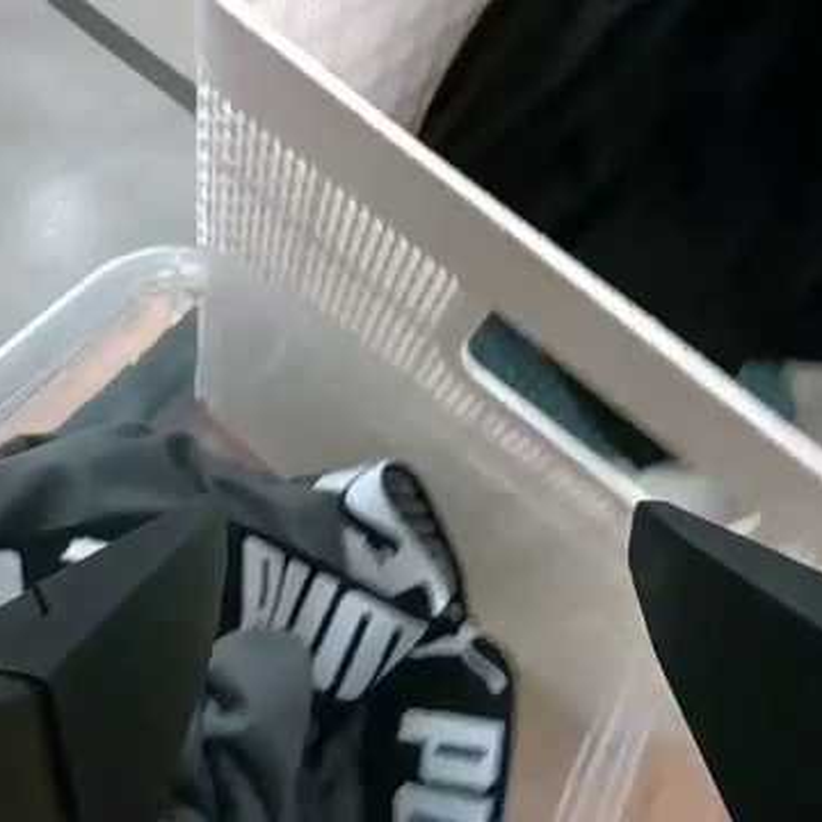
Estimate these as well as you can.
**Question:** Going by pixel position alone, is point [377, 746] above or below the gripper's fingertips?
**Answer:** below

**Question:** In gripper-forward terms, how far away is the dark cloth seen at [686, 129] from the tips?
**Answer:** 214 millimeters

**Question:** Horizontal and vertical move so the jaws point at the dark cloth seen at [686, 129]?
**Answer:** 116 millimeters right and 63 millimeters up

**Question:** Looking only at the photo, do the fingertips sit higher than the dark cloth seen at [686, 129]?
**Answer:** no

